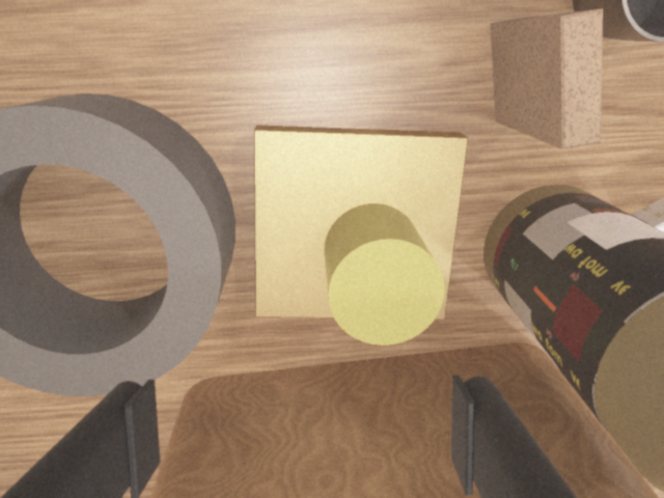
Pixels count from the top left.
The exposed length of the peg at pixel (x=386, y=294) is 0.05m.
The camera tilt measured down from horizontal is 69 deg.
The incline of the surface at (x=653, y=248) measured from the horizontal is 90 deg.
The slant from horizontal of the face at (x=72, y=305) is 90 deg.
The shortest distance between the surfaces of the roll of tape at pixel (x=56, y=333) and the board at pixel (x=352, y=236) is 0.01m.
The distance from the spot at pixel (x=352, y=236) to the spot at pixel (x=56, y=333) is 0.13m.
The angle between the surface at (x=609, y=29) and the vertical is 2 deg.
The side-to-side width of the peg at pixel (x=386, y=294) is 0.04m.
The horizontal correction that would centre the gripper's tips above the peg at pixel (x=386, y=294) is 0.03m.
